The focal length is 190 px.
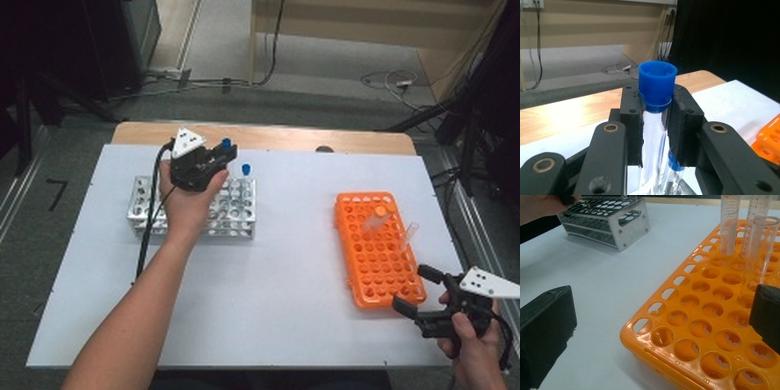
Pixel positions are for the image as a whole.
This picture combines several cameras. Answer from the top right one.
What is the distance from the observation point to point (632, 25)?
157.1 cm

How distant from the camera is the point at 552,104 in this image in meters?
0.346

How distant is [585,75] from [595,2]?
656mm

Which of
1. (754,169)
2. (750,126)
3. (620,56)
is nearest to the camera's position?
(754,169)

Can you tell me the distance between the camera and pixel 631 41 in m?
1.663

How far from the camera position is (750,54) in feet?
3.732

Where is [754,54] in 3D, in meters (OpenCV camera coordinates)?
(0.585, -0.239, 1.118)

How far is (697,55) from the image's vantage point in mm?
1422

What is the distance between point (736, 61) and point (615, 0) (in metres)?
0.934

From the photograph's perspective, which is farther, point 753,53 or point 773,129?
point 753,53

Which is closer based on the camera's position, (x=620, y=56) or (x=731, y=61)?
(x=731, y=61)

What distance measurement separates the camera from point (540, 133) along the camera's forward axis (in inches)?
11.32

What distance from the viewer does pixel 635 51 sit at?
2056 mm

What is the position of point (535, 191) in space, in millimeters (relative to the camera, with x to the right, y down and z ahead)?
(-29, 24, 46)

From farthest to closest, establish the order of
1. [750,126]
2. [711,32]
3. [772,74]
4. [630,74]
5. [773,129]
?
1. [630,74]
2. [711,32]
3. [772,74]
4. [750,126]
5. [773,129]

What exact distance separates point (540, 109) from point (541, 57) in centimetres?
180.7

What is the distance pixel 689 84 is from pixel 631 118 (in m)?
0.459

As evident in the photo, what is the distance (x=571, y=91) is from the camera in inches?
57.82

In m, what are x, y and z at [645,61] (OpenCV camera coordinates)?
(-0.053, -0.369, 1.935)

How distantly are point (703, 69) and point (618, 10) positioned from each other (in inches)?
30.63

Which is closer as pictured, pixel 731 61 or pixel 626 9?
pixel 731 61

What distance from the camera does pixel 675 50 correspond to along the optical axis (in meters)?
1.438

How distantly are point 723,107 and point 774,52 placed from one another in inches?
32.04
